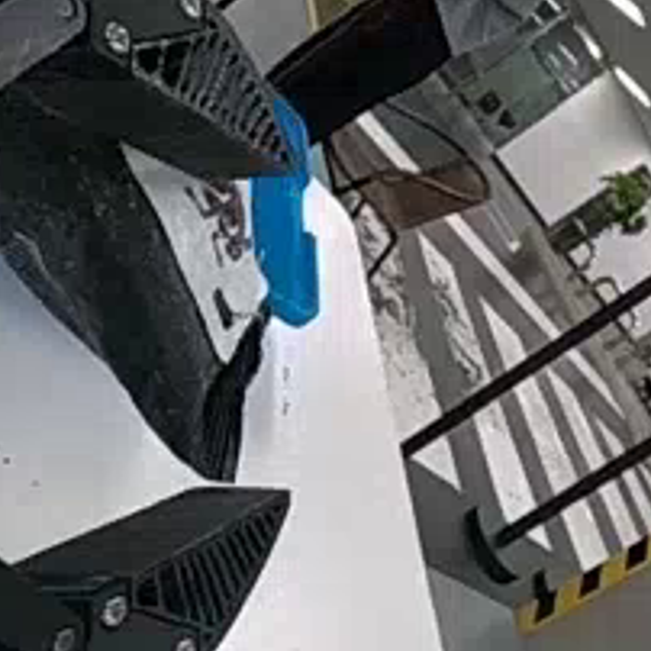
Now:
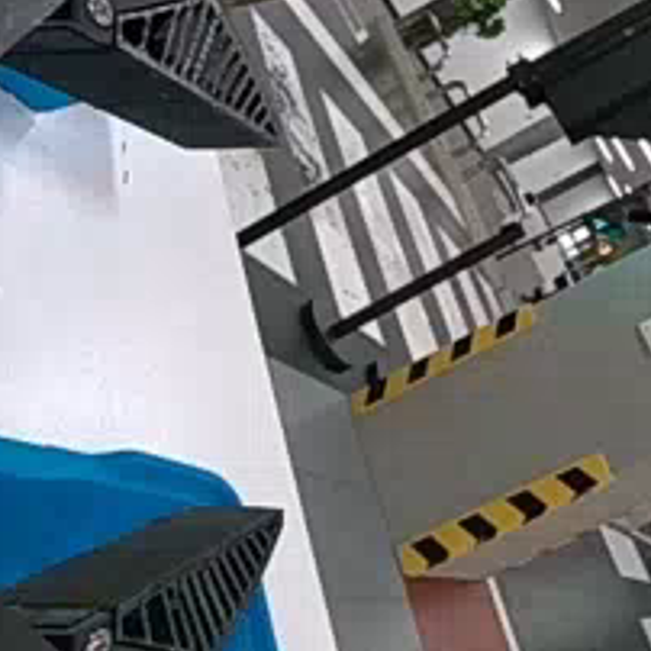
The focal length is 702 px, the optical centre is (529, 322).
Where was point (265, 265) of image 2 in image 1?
[431, 472]
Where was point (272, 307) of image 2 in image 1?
[435, 516]
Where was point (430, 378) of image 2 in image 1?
[604, 590]
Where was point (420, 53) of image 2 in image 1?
[568, 255]
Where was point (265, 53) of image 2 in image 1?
[429, 267]
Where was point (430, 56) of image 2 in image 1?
[577, 257]
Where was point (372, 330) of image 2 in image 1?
[538, 535]
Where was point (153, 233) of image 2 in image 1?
[312, 470]
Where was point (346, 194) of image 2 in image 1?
[507, 397]
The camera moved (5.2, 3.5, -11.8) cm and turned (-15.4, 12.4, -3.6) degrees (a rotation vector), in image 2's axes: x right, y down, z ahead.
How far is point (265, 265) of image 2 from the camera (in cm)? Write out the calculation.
Match in image 1: (431, 472)
Lens distortion: small
With the camera's turn undone = (431, 472) rotated by (15.4, -12.4, 3.6) degrees = (268, 272)
Parallax in y = 272 - 265 = 7 px, too small to triangulate
Depth by eye ~ 263.6 cm
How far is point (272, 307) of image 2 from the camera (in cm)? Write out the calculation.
Match in image 1: (435, 516)
Lens distortion: small
With the camera's turn undone = (435, 516) rotated by (15.4, -12.4, 3.6) degrees = (272, 316)
Parallax in y = 316 - 307 = 9 px, too small to triangulate
Depth by eye ~ 252.4 cm
